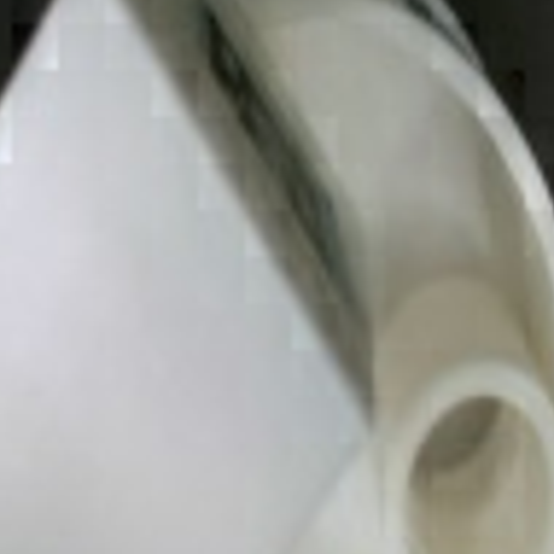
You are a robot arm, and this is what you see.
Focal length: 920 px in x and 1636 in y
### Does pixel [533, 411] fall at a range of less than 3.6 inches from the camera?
Nope.

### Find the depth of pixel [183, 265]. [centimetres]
Maybe 7.8 centimetres.

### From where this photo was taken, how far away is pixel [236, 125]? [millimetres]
It's roughly 90 millimetres from the lens.

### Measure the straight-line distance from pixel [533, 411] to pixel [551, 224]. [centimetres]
2.0 centimetres

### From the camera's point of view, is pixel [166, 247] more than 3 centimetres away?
Yep.

